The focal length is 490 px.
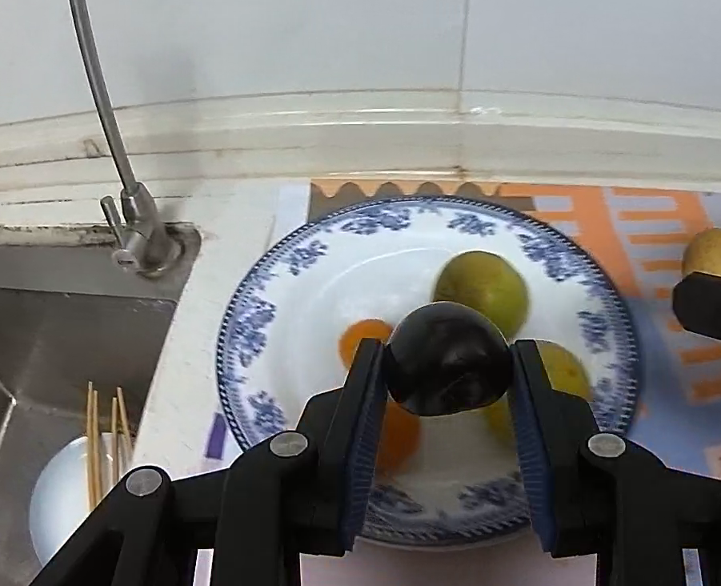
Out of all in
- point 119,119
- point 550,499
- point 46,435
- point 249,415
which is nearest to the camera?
point 550,499

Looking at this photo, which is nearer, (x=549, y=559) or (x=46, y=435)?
(x=549, y=559)

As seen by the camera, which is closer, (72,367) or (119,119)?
(119,119)

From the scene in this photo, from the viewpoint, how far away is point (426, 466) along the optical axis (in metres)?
0.209

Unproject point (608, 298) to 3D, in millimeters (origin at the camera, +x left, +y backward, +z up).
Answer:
(-139, -252, -6)

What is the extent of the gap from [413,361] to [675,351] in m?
0.207

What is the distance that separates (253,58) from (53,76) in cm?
18.9

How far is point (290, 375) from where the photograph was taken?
246 millimetres

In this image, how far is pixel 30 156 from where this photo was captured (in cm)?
37.5

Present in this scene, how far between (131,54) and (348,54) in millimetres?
171

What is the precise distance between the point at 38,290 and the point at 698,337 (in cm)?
46.4

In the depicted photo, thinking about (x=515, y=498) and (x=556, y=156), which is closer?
(x=515, y=498)

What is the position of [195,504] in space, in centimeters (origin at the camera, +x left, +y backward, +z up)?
(3.0, -7.7, -3.7)

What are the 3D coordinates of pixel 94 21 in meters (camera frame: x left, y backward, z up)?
(0.215, -0.295, 0.194)

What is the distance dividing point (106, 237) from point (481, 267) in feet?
0.963

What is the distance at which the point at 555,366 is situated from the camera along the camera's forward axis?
18.6cm

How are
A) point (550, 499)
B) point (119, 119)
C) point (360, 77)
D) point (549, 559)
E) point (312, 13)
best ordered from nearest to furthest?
1. point (550, 499)
2. point (549, 559)
3. point (312, 13)
4. point (360, 77)
5. point (119, 119)

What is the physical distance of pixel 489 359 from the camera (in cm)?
11.0

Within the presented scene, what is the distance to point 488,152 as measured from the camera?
348mm

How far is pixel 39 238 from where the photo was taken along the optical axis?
1.191ft

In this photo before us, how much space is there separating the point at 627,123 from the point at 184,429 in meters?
0.372

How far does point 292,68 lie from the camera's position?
32.3 cm

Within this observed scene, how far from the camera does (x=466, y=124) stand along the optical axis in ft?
1.093
